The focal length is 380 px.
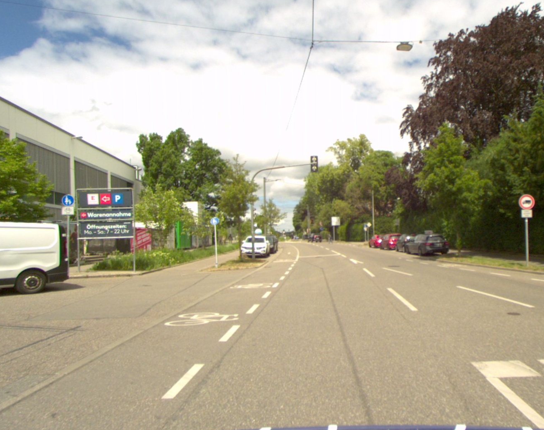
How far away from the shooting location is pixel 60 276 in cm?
1173

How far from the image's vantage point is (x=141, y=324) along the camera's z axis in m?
7.93

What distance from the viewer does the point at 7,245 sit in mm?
10976

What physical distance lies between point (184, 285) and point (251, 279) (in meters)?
2.87

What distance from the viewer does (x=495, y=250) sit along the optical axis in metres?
21.6

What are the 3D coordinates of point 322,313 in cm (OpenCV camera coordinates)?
(113, 210, 790)

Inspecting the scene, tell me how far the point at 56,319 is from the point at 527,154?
19271 mm

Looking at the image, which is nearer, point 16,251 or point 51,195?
point 16,251

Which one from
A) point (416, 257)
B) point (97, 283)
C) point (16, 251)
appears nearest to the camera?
point (16, 251)

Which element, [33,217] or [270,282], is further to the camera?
[33,217]

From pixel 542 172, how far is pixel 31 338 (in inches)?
725

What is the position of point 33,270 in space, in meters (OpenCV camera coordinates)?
(-6.19, 1.52, 11.30)

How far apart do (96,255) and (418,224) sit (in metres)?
27.9

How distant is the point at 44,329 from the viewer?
7.78m

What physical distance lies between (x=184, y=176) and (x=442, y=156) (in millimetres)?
39842

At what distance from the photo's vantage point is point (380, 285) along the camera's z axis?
1122 cm

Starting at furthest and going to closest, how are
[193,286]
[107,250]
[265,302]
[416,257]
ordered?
[107,250]
[416,257]
[193,286]
[265,302]

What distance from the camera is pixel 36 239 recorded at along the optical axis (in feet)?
37.5

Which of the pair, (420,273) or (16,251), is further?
(420,273)

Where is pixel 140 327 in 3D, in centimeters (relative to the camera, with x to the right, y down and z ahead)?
(-240, 216, 764)

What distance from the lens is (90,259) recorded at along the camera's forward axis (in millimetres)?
23897

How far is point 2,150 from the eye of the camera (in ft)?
64.3

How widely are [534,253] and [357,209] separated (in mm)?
50999
